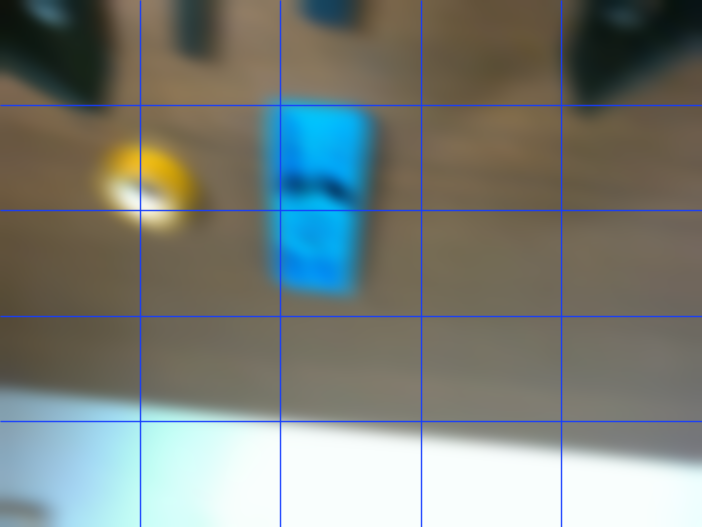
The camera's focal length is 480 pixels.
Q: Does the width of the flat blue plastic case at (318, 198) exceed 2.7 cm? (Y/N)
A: Y
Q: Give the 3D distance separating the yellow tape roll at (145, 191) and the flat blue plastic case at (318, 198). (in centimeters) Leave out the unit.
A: 12.7
